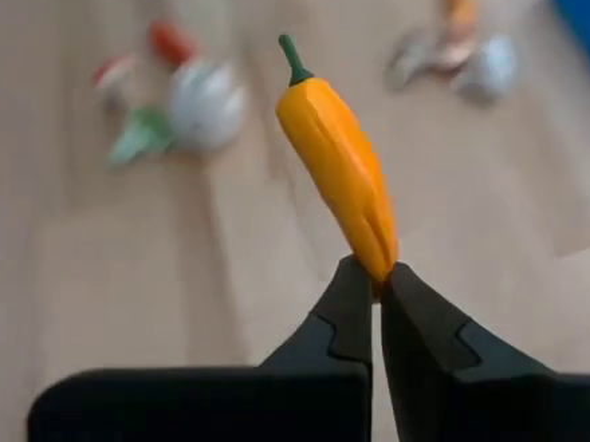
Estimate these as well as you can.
How much is the width of the whitish bulb at (207, 99)?
Answer:
39 millimetres
